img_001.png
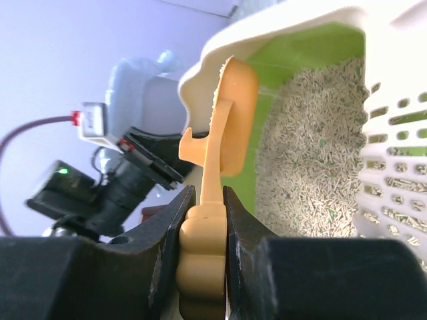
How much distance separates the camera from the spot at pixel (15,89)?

0.727m

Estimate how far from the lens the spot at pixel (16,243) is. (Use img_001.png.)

0.033m

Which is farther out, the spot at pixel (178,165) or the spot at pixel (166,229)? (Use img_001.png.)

the spot at pixel (178,165)

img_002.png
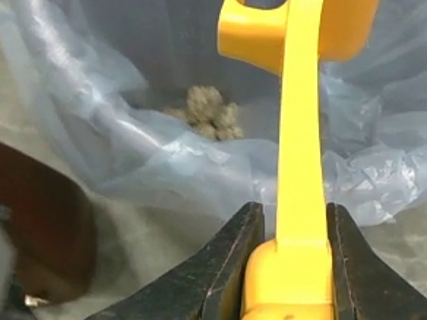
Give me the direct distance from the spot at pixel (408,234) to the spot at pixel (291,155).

0.408m

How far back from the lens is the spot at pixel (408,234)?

0.496m

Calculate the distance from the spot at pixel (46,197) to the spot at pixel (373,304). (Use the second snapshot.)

0.340m

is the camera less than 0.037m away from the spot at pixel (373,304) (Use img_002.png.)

no

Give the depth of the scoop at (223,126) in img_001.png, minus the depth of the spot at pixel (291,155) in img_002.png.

0.047m

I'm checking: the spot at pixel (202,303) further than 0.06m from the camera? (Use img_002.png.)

yes

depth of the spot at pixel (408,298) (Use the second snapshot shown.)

0.089m

